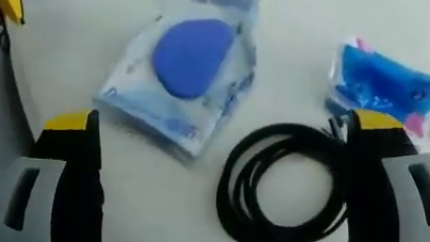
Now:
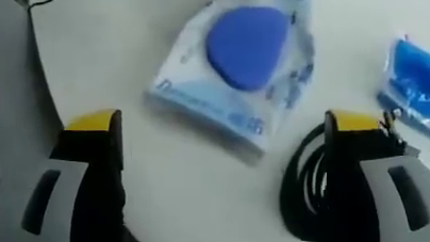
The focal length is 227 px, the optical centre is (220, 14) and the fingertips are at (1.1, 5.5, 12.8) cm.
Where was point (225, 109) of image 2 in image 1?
[163, 116]
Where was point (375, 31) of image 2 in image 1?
[328, 39]
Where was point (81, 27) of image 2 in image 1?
[46, 41]
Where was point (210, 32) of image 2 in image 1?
[157, 44]
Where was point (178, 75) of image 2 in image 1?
[123, 83]
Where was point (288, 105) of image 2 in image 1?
[225, 112]
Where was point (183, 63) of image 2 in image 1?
[129, 73]
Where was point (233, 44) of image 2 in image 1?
[177, 55]
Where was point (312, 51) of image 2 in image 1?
[254, 61]
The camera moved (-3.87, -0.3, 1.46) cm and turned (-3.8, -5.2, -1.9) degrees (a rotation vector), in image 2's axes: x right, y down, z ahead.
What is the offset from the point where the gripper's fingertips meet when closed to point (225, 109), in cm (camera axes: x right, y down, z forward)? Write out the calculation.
Match in image 1: (163, 116)
Lens distortion: too large to triangulate
Estimated depth ≈ 16.7 cm
Right of the camera ≈ 0.4 cm
Down from the camera ≈ 7.4 cm
Offset = (right, down, depth) - fingertips = (0.4, 7.4, 16.7) - (1.1, 5.5, 12.8) = (-0.7, 1.9, 3.9) cm
Between the fingers? no
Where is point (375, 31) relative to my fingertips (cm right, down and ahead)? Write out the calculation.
Match in image 1: (328, 39)
Lens distortion: too large to triangulate
Estimated depth ≈ 24.4 cm
Right of the camera ≈ 20.1 cm
Down from the camera ≈ 2.2 cm
Offset = (right, down, depth) - fingertips = (20.1, 2.2, 24.4) - (1.1, 5.5, 12.8) = (19.0, -3.3, 11.6) cm
Between the fingers? no
